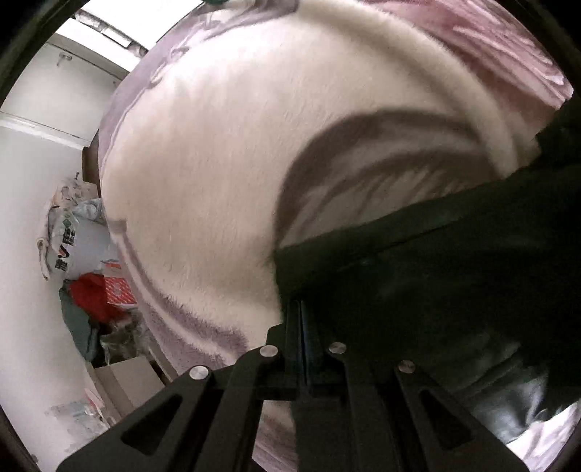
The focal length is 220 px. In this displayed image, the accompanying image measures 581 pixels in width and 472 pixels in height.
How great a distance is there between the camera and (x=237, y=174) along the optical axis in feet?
0.465

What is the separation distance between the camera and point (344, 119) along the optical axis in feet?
0.379

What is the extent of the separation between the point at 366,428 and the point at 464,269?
3.50 inches

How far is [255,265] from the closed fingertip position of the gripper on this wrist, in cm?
3.1

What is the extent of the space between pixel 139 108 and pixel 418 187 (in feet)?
1.117

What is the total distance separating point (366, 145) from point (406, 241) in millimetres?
57

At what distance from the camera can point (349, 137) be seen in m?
0.114

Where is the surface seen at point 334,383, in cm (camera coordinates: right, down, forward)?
(1.4, 4.5, 6.1)

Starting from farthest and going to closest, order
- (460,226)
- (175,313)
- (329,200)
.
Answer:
(175,313) → (329,200) → (460,226)

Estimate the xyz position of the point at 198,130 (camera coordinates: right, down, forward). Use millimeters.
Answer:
(-79, -98, 161)

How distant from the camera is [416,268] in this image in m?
0.095

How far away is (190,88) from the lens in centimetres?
17.1

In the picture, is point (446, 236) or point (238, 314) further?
point (238, 314)

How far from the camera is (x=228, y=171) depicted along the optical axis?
0.475 ft

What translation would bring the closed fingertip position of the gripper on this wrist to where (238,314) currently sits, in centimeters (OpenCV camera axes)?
(-3.3, 0.9, 0.2)

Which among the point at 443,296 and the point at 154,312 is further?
the point at 154,312

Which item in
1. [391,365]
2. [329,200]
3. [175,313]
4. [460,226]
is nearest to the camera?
[391,365]

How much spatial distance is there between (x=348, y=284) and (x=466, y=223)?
0.069m

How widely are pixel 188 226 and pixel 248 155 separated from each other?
68 millimetres

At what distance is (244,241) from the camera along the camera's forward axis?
0.135m

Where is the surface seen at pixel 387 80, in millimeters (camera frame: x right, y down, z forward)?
(62, -106, 103)

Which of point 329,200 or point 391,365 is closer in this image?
point 391,365

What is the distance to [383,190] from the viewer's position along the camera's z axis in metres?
0.107

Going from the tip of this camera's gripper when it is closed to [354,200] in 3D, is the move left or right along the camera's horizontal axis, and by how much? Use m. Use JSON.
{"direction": "right", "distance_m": 0.034}

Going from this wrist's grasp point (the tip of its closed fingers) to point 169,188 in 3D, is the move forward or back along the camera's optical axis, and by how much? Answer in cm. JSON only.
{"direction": "forward", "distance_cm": 3.5}

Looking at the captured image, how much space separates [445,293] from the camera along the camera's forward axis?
8.9cm

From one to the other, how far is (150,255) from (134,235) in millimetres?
39
